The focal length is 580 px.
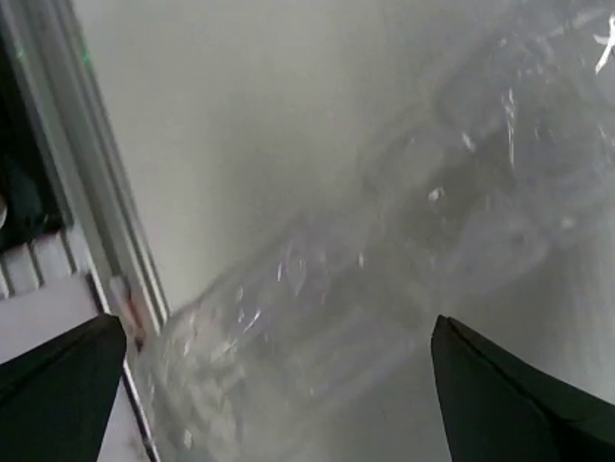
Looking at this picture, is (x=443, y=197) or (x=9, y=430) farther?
(x=443, y=197)

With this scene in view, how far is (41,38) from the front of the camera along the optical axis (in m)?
0.279

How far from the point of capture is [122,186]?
10.58 inches

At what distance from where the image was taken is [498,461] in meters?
0.101

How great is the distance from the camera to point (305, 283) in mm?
229

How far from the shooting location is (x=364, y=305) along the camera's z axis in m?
0.217

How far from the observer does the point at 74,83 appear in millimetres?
273

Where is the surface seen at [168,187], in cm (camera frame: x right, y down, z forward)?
(-6.1, -1.9, 25.5)

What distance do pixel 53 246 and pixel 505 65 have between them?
9.17 inches

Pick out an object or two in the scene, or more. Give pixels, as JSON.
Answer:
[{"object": "clear bottle", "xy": [450, 228]}]

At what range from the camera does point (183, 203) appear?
0.829 ft

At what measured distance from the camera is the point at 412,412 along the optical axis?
21.5cm

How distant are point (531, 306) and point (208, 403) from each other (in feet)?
0.503

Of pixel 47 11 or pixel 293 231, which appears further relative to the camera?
pixel 47 11

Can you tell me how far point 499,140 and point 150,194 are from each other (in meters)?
0.152

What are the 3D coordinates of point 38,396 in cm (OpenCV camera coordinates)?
(-4.8, 3.0, 10.1)

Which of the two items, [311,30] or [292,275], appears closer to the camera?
[311,30]
